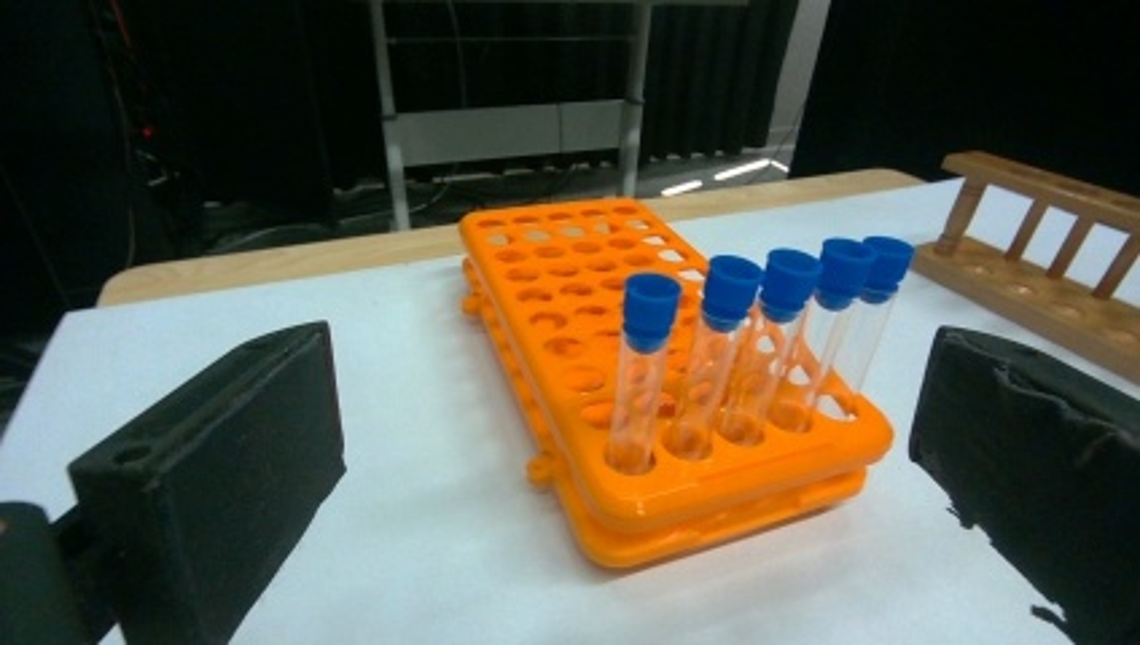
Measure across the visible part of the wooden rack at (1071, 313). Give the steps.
Actual span ≈ 9.5 cm
Edge pixels: (1024, 327), (1070, 178)
Apparent span = √((1070 - 1024)² + (327 - 178)²) = 156 px
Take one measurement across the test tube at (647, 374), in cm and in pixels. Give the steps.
Actual span ≈ 1.3 cm
Edge pixels: (620, 372), (663, 376)
Apparent span = √((663 - 620)² + (376 - 372)²) = 43 px
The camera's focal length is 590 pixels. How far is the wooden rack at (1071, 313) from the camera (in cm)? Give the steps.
Distance = focal length · actual span / apparent span = 590 · 9.5 / 156 = 35.9 cm
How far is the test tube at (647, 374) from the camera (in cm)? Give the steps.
Distance = focal length · actual span / apparent span = 590 · 1.3 / 43 = 17.8 cm
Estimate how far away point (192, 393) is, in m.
0.068
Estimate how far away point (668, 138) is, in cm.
245.8
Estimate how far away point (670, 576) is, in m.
0.219
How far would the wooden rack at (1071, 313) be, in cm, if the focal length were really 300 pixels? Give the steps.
Distance = focal length · actual span / apparent span = 300 · 9.5 / 156 = 18.3 cm
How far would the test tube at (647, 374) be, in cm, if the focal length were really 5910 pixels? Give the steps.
Distance = focal length · actual span / apparent span = 5910 · 1.3 / 43 = 178.7 cm
